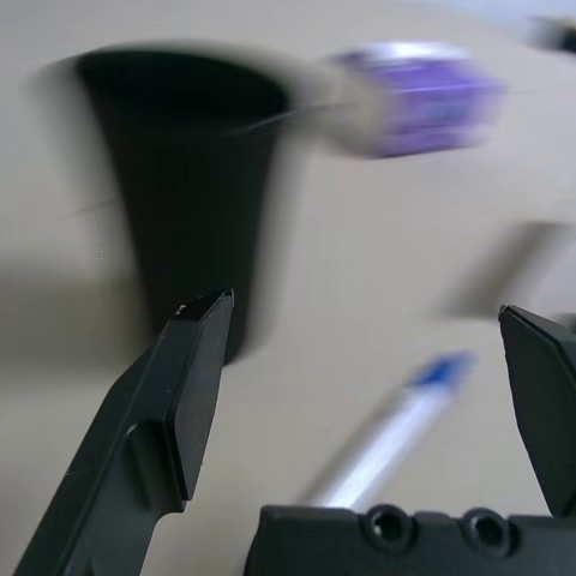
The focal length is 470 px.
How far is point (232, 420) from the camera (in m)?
0.207
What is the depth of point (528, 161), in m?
0.457
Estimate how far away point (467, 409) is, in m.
0.226
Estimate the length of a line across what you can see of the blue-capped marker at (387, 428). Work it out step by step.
Real size ~ 2.1 cm
Endpoints: (374, 418), (412, 448)
Size in pixels = sqrt((412 - 374)**2 + (448 - 418)**2) = 48 px
